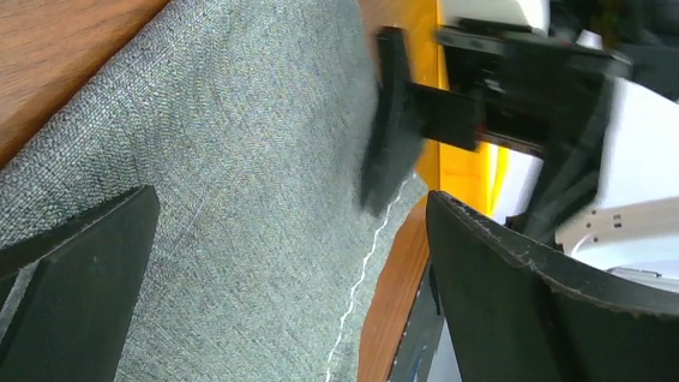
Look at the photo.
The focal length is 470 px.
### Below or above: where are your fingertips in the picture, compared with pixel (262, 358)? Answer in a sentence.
The fingertips appear above pixel (262, 358) in the picture.

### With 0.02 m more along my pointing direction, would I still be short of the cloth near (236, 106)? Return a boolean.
True

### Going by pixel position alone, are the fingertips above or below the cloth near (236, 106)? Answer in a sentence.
In the picture, the fingertips are below the cloth near (236, 106).

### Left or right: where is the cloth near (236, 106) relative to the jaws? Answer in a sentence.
Relative to the end effector, the cloth near (236, 106) falls on the left.

